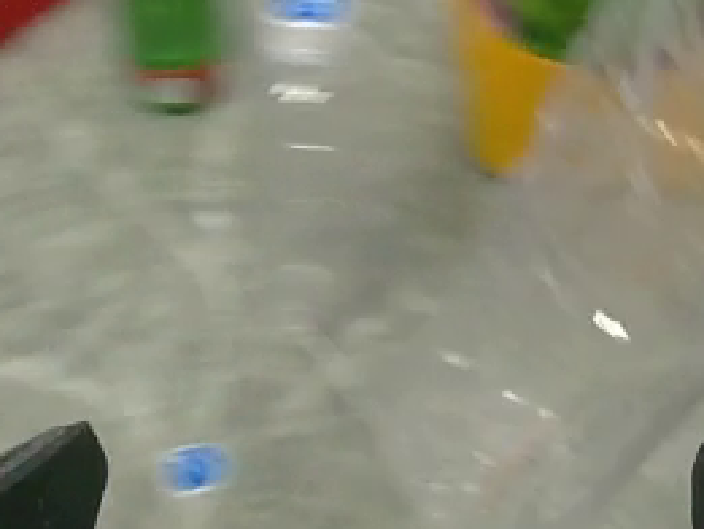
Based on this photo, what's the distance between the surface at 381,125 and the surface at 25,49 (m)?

0.251 m

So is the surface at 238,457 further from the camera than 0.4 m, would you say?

yes

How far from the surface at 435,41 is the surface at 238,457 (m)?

0.376 m

